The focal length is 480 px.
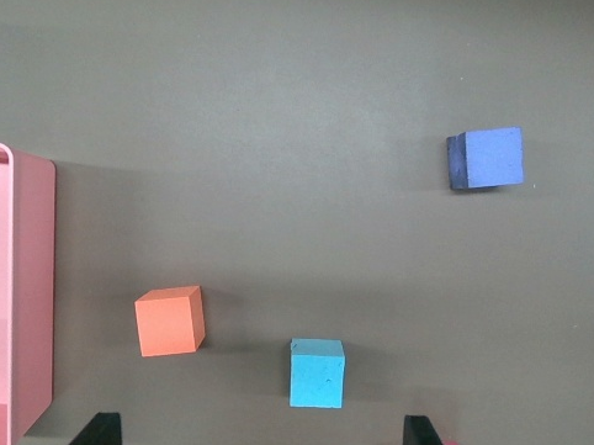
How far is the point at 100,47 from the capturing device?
54.9 cm

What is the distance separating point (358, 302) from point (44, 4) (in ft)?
1.626

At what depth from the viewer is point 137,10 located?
21.54 inches

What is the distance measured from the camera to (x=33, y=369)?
521 mm

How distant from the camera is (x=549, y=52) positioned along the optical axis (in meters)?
0.553

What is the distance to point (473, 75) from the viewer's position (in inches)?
21.81

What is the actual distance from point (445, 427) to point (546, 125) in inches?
15.06

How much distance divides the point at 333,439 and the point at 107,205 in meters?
0.395

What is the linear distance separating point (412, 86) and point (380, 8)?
95mm

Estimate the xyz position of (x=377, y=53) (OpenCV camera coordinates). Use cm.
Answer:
(9.2, -19.1, 55.2)

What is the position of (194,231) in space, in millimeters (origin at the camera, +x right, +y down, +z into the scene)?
(-121, 11, 563)

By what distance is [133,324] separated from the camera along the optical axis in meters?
0.570

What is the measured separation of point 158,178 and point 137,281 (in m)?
0.126

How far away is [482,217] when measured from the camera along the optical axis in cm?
56.4

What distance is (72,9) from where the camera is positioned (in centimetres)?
54.6

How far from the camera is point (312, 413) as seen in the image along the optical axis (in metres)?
0.578

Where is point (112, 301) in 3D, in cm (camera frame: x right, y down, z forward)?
(-22.2, 9.5, 56.8)

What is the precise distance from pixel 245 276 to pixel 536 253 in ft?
1.142
